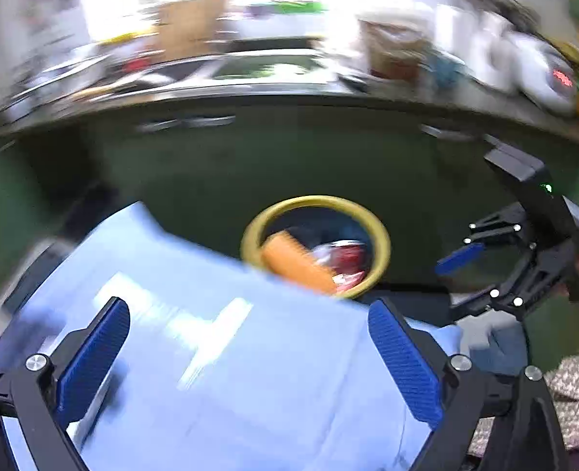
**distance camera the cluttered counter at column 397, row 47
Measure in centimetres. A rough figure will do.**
59

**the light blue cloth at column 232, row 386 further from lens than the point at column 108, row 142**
no

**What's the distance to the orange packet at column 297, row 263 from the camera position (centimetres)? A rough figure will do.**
49

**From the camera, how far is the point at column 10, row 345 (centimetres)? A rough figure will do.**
26

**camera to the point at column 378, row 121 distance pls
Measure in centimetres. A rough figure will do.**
68

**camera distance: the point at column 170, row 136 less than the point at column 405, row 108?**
no

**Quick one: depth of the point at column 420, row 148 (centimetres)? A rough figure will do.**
71

